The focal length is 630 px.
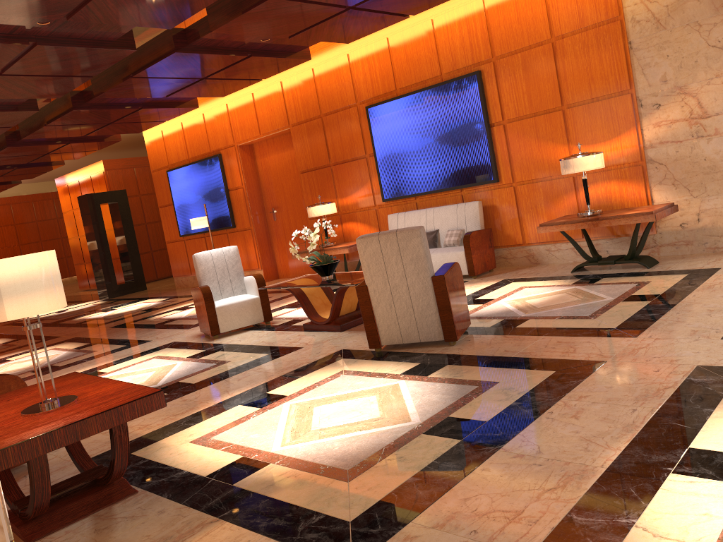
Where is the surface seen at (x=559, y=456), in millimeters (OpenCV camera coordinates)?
(851, 907, 2689)

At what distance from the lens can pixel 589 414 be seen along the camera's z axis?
307cm

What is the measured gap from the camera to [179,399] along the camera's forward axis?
473cm

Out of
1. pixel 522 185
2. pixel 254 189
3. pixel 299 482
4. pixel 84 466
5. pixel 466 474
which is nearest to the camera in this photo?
pixel 466 474

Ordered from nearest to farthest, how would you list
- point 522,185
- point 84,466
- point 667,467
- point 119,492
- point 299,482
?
point 667,467 < point 299,482 < point 119,492 < point 84,466 < point 522,185

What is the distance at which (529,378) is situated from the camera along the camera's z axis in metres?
3.75

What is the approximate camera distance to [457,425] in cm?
324

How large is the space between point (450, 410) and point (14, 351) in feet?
25.2

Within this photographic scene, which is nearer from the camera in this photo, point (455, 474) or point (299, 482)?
point (455, 474)

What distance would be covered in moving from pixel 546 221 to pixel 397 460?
473 cm

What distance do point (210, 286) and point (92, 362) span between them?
152cm

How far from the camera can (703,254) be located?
6.66 m

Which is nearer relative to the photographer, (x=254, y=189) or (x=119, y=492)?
(x=119, y=492)

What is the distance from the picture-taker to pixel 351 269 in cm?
1033

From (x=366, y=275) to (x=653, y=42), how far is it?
4293mm

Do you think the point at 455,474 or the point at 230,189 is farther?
the point at 230,189

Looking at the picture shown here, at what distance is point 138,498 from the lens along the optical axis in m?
3.06

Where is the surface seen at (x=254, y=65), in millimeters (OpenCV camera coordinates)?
(-1459, -2457, 8534)

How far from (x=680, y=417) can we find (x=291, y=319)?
16.5 ft

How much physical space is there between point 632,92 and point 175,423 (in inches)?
228

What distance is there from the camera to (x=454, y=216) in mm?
8376

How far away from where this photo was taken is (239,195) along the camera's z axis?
11.9 meters

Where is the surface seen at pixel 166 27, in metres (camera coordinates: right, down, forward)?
(-1.96, -2.19, 6.29)
